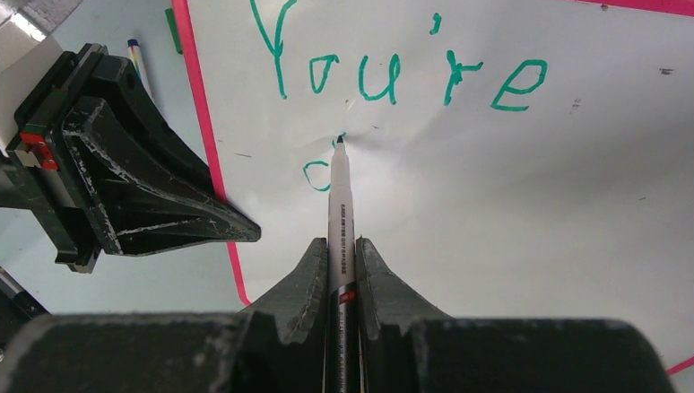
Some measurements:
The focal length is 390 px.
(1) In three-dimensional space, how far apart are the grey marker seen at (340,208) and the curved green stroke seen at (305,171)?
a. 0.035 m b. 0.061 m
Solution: b.
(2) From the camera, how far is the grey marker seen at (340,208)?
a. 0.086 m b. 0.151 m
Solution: b.
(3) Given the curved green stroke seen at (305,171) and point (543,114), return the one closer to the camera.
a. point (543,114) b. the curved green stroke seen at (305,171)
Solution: a.
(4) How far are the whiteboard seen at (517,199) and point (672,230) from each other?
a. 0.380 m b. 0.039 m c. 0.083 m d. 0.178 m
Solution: c.
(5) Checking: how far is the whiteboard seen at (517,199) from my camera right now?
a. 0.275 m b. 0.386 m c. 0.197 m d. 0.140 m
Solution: c.
